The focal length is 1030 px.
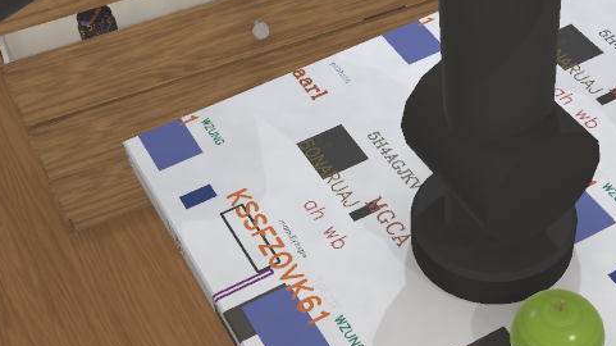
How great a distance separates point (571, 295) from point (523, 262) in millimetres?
53

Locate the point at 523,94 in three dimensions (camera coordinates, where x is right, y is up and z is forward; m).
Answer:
(0.127, 0.047, 0.604)

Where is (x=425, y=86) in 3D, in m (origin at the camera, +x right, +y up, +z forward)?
(0.078, 0.057, 0.677)

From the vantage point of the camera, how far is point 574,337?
0.64m

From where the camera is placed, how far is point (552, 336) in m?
0.64

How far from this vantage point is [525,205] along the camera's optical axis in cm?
65.5

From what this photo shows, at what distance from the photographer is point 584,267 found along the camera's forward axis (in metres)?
0.74

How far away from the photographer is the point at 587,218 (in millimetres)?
768

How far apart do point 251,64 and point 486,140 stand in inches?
45.68

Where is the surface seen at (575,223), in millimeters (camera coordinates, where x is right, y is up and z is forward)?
(191, -36, 725)

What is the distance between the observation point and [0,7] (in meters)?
0.44

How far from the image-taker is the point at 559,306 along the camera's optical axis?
0.65m

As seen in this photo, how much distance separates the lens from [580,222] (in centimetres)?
76.6

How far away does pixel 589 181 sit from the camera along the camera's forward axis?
2.221ft
